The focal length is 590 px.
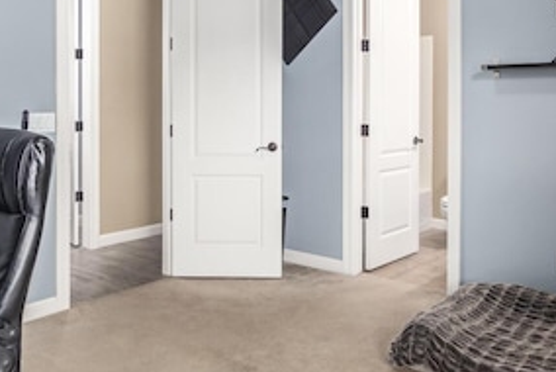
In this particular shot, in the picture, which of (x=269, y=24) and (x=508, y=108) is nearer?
(x=508, y=108)

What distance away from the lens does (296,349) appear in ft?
9.62

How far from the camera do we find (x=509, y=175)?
326 centimetres

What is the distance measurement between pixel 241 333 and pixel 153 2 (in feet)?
10.6

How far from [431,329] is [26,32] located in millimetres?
2554

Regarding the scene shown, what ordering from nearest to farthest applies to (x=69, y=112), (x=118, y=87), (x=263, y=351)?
(x=263, y=351) → (x=69, y=112) → (x=118, y=87)

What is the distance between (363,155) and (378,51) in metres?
0.74

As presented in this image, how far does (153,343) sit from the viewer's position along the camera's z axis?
119 inches

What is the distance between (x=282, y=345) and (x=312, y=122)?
5.54 ft

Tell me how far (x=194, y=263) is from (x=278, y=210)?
668mm

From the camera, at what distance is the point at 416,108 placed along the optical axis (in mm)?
4406

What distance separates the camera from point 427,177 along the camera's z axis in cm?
539

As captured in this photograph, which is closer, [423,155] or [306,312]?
[306,312]

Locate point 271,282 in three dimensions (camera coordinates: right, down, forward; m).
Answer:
(-0.03, 0.61, 3.94)

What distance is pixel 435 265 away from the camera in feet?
14.0

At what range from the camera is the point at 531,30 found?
3.09 meters

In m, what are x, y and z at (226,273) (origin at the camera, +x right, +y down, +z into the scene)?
(-0.33, 0.56, 4.06)

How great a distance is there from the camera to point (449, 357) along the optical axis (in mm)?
2526

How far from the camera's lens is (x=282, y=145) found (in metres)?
4.28

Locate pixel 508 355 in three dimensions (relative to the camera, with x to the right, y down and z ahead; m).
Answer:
(0.94, 0.68, 2.46)

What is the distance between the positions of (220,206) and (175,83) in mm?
883

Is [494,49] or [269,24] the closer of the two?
[494,49]

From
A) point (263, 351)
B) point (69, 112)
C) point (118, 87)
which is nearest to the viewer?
point (263, 351)
